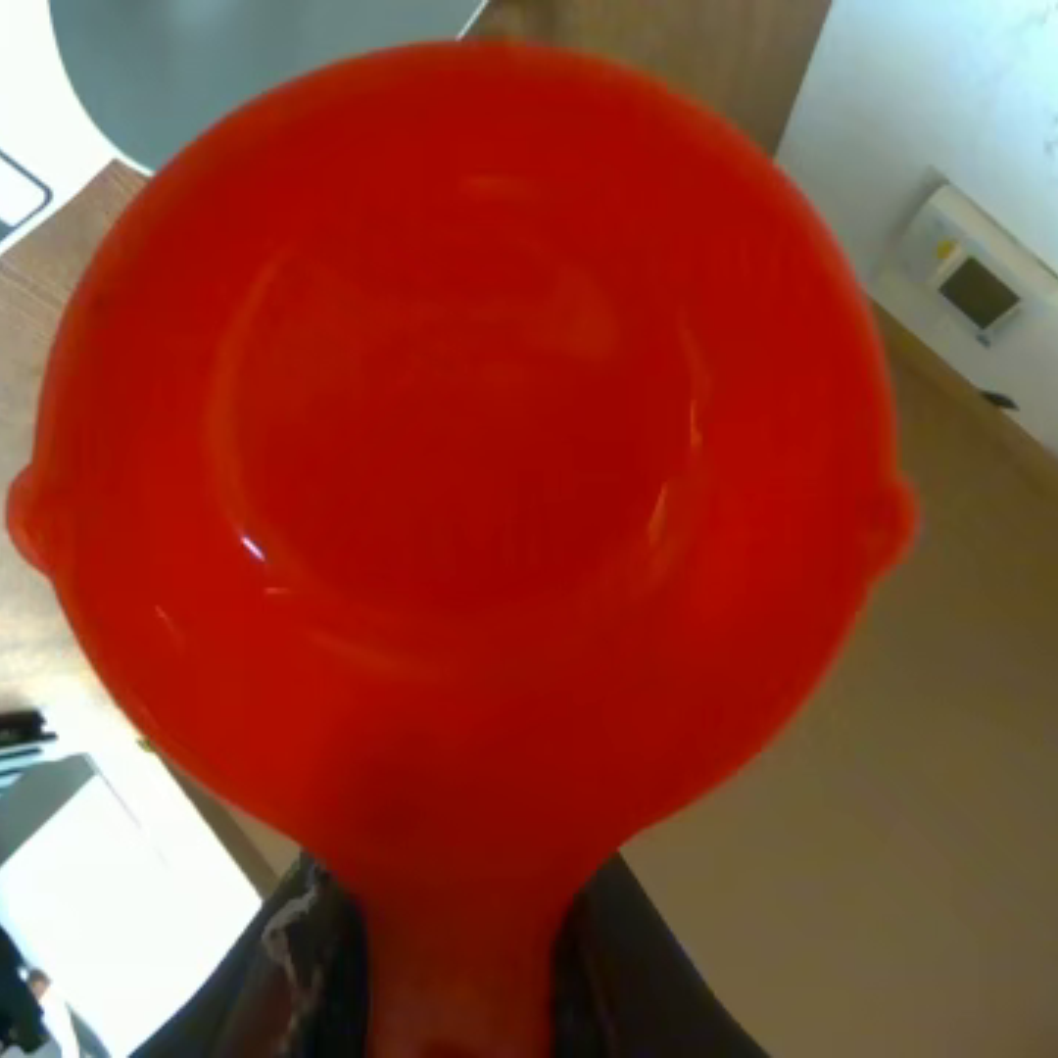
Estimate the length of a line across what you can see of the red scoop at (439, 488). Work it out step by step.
Real span ≈ 7.2 cm
Edges: (219, 790), (710, 119)
Span in pixels = √((710 - 219)² + (790 - 119)²) = 831 px
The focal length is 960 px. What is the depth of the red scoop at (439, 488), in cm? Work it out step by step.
Depth = focal length × real span / span in pixels = 960 × 7.2 / 831 = 8.3 cm
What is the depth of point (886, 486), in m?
0.08
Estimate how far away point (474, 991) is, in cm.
8.1
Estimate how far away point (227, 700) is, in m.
0.08
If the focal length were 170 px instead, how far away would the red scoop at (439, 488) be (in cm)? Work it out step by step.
Depth = focal length × real span / span in pixels = 170 × 7.2 / 831 = 1.5 cm
